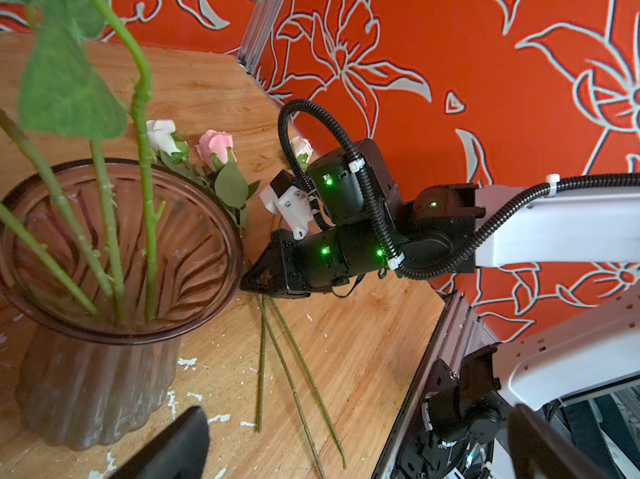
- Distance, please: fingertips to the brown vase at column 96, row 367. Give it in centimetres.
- I'd put it at 16.9 centimetres.
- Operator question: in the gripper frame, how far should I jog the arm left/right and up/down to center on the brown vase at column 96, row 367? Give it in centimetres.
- The gripper should go 14.6 centimetres left and 5.1 centimetres down.
